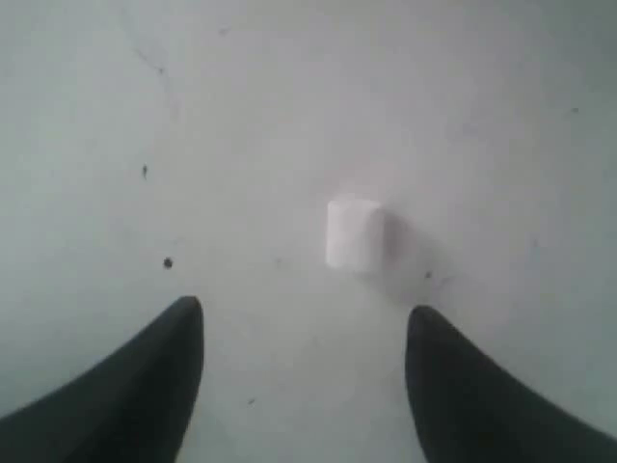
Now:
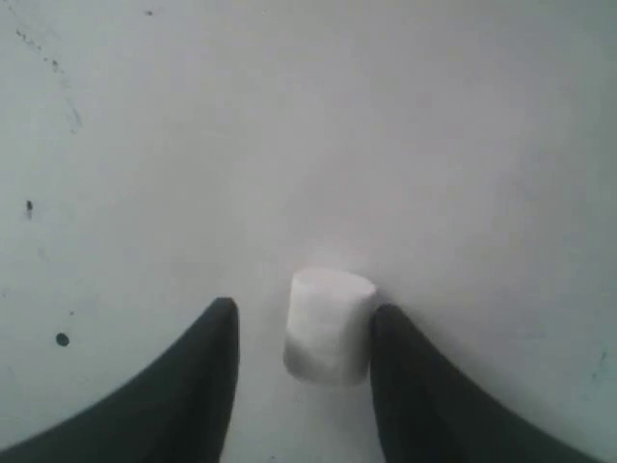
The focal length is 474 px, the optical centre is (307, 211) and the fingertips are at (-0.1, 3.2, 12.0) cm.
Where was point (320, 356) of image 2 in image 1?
[349, 250]
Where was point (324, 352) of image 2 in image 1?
[352, 247]
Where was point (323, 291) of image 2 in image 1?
[348, 208]
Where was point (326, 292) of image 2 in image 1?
[350, 209]
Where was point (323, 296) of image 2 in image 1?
[348, 211]
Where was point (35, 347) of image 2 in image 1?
[148, 271]
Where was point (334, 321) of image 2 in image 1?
[357, 226]
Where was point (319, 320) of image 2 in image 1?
[347, 227]
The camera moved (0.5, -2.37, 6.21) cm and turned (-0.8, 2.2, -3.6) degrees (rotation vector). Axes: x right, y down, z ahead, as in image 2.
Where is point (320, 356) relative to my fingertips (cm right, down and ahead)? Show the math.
Same point in image 1: (349, 250)
Lens distortion: small
With the camera's turn undone = (349, 250) rotated by (0.8, -2.2, 3.6) degrees = (328, 245)
Disparity in y = 245 - 356 = -111 px
Pixels from centre = 245 - 211 = 34 px
Depth = (focal length * move down - pixels from centre * move ahead) / disparity = (474 * (-2.37) - 34 * 6.21) / (-111) = (-1123.38 - 211.14) / (-111) = -1334.52 / (-111) = 12.0 cm
Right of the camera = (x - centre x) * depth / focal length = (320 - 307) * 12.0 / 474 = 0.3 cm
Down from the camera = (y - centre y) * depth / focal length = (356 - 211) * 12.0 / 474 = 3.7 cm
Offset = (right, down, depth) - fingertips = (0.3, 3.7, 12.0) - (-0.1, 3.2, 12.0) = (0.4, 0.5, 0.0) cm
Would the fingertips close on that exact spot? yes
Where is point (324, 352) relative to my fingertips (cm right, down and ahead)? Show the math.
Same point in image 1: (352, 247)
Lens distortion: small
With the camera's turn undone = (352, 247) rotated by (0.8, -2.2, 3.6) degrees = (332, 242)
Disparity in y = 242 - 352 = -110 px
Pixels from centre = 242 - 211 = 31 px
Depth = (focal length * move down - pixels from centre * move ahead) / disparity = (474 * (-2.37) - 31 * 6.21) / (-110) = (-1123.38 - 192.51) / (-110) = -1315.89 / (-110) = 12.0 cm
Right of the camera = (x - centre x) * depth / focal length = (324 - 307) * 12.0 / 474 = 0.4 cm
Down from the camera = (y - centre y) * depth / focal length = (352 - 211) * 12.0 / 474 = 3.6 cm
Offset = (right, down, depth) - fingertips = (0.4, 3.6, 12.0) - (-0.1, 3.2, 12.0) = (0.5, 0.4, 0.0) cm
Would the fingertips close on that exact spot? yes
